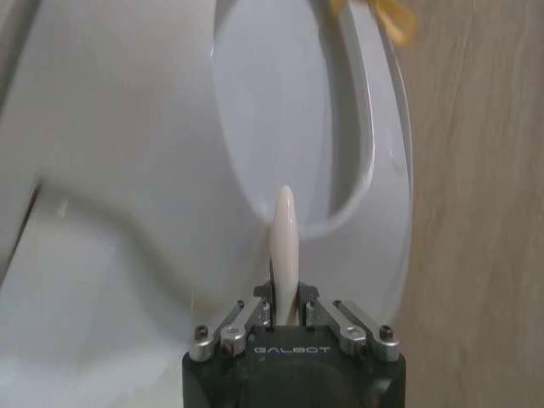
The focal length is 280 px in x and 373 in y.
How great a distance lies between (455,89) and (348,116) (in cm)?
49.9

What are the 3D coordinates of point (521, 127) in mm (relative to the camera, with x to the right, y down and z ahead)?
(496, -120, 549)

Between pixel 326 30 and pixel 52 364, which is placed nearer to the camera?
pixel 52 364

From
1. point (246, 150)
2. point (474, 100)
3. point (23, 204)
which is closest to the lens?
point (23, 204)

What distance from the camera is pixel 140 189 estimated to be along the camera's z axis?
198 mm

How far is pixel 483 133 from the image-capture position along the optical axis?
0.60m

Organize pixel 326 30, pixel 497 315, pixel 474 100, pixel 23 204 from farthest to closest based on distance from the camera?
pixel 474 100 > pixel 497 315 > pixel 326 30 > pixel 23 204

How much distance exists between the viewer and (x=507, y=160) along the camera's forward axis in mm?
548

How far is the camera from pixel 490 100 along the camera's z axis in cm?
61.1

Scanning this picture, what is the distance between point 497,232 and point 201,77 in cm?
58.9

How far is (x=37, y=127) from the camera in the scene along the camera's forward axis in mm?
168

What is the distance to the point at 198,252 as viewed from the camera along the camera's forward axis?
226 millimetres

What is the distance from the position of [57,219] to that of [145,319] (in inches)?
3.39

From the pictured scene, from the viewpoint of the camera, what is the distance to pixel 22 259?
0.17 m

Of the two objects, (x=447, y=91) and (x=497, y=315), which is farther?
(x=447, y=91)

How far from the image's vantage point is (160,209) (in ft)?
0.67

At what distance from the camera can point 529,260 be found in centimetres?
47.5

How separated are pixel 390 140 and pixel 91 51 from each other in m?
0.32

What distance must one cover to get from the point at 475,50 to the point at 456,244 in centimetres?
38.2

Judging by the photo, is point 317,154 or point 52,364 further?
point 317,154

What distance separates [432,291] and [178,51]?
0.60 m

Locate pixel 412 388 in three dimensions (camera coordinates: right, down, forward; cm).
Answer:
(28.2, 28.0, 55.9)

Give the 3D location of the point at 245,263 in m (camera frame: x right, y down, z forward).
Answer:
(-0.027, 0.038, 0.248)
